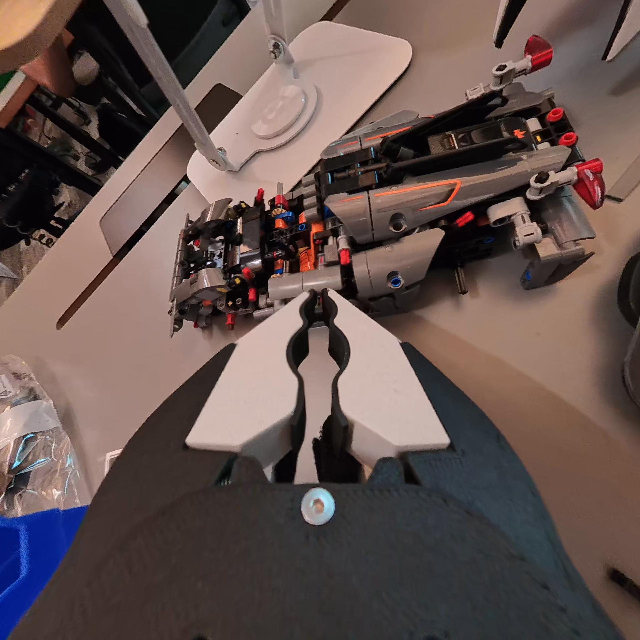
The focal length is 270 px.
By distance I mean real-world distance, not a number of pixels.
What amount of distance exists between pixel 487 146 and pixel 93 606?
174 mm

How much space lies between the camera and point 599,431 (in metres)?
0.121

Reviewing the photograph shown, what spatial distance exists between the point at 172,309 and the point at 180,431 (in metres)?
0.181

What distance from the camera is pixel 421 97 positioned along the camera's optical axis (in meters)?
0.215

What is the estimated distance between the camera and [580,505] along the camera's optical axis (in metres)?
0.117

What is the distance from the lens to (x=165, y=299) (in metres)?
0.273

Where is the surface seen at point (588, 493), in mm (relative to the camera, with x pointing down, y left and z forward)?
(76, -117, 117)

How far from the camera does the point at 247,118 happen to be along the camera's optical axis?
0.298 metres

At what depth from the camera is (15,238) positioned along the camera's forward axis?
1.539m

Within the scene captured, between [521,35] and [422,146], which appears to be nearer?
[422,146]

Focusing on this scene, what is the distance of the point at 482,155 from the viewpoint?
0.121 metres

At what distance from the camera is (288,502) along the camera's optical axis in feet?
0.163

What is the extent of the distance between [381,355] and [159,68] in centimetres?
23.6

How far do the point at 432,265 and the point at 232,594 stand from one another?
165mm

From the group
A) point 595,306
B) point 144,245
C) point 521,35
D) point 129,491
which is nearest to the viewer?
point 129,491

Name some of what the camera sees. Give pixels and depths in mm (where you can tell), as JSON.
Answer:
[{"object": "blue bin", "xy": [20, 554]}, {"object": "light grey beam", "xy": [312, 281], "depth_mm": 150}]

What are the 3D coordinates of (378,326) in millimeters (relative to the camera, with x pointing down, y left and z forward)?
(3, -22, 104)

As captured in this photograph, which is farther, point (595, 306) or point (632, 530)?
point (595, 306)
